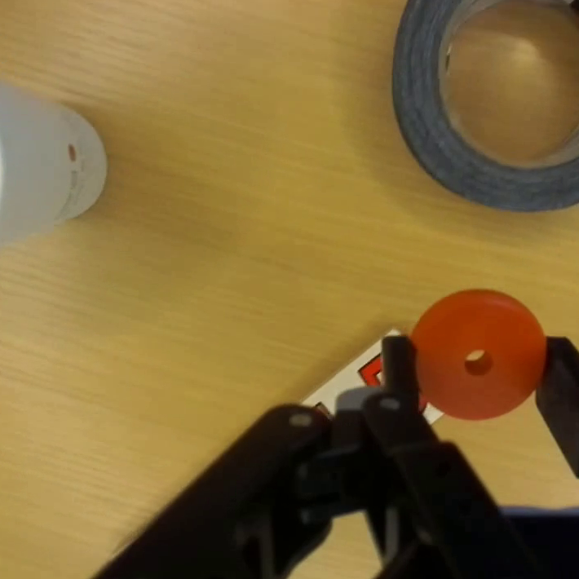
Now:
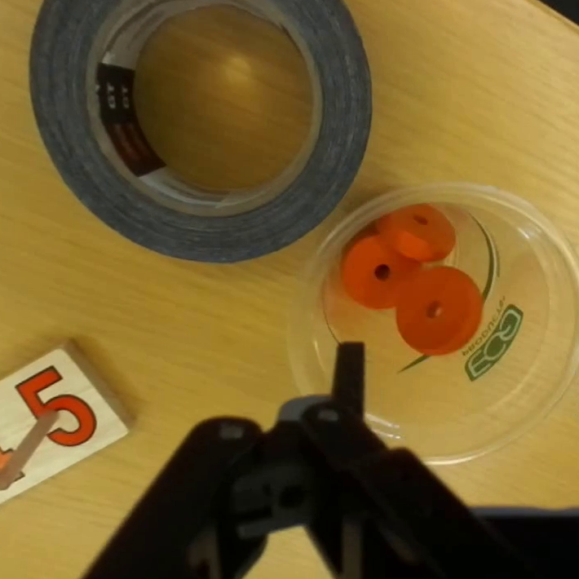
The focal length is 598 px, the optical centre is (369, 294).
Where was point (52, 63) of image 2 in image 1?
[409, 61]
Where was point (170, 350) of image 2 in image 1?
hidden
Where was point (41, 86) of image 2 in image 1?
[401, 83]
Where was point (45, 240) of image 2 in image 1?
[370, 237]
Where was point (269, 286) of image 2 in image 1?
[569, 246]
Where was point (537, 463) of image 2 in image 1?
out of view
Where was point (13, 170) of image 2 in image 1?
[343, 179]
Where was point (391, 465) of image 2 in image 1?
on the gripper
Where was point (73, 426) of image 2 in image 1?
hidden
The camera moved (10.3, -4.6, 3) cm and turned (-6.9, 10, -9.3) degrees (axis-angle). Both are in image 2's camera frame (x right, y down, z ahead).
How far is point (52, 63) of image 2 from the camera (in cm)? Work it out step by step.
In image 1: (409, 61)
Lens distortion: small
Without the rotation = (409, 61) rotated by (6.9, -10, 9.3) degrees = (349, -24)
Parallax in x = 349 - 52 = 297 px
Pixels from centre = 349 - 369 = -20 px
Depth = (focal length * move right - pixels from centre * move ahead) / parallax = (598 * 10.3 - (-20) * 3) / 297 = (6159.4 - (-60)) / 297 = 6219.4 / 297 = 20.9 cm
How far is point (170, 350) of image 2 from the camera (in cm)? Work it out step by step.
In image 1: hidden, so can't triangulate
Depth ~ 29.4 cm
